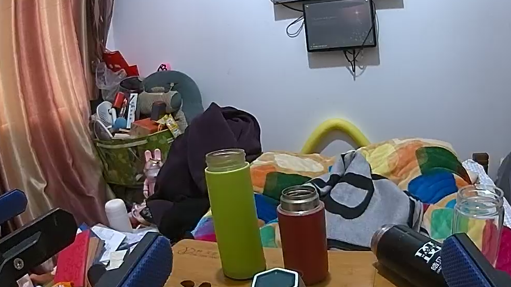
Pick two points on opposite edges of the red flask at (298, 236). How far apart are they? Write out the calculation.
Actual size: about 5.8 cm
Edges: (280, 238), (326, 234)
Size in the image = sqrt((326 - 280)^2 + (238 - 234)^2) = 46 px
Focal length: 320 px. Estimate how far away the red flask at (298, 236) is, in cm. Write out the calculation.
Depth = focal length * actual size / size in the image = 320 * 5.8 / 46 = 40.3 cm
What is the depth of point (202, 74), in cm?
204.7
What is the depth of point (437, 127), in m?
1.803
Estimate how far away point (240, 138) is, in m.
1.220
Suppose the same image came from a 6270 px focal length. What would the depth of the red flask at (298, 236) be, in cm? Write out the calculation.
Depth = focal length * actual size / size in the image = 6270 * 5.8 / 46 = 790.6 cm
